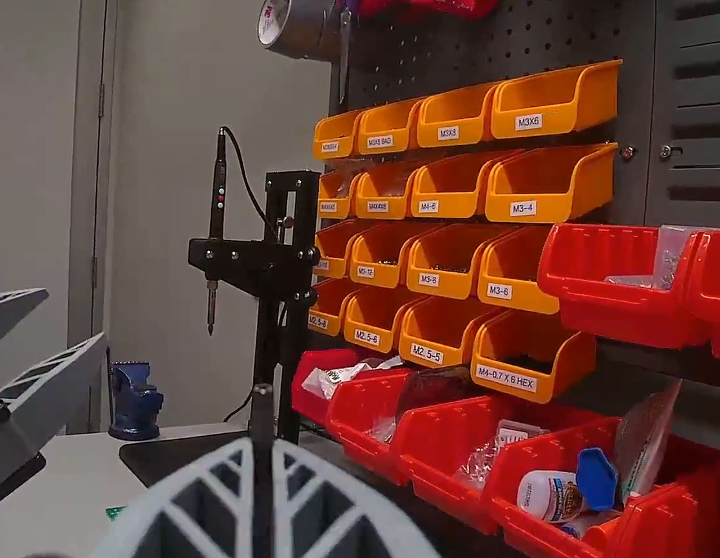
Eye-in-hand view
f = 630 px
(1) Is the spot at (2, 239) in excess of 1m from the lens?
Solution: Yes
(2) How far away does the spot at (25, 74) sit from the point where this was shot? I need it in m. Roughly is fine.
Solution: 2.01m
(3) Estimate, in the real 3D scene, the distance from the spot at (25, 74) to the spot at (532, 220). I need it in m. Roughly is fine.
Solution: 2.07m
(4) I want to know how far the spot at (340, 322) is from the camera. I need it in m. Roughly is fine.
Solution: 0.78m
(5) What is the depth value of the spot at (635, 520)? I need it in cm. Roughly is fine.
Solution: 37cm
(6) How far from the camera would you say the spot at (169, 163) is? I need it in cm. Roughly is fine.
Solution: 178cm
